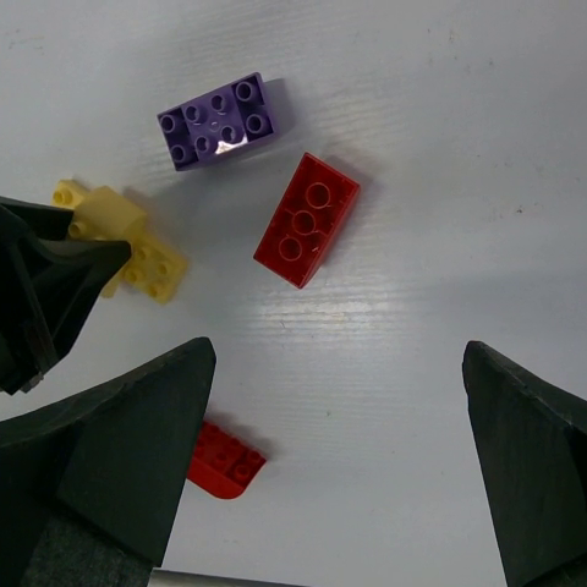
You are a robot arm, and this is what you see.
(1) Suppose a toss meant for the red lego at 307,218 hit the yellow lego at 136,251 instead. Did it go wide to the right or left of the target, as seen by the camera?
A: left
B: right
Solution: A
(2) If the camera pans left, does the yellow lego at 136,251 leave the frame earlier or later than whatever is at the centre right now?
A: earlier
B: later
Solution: B
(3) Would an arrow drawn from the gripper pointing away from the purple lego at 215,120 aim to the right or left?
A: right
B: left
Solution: A
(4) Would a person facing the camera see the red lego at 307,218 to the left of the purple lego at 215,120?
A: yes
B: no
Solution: A
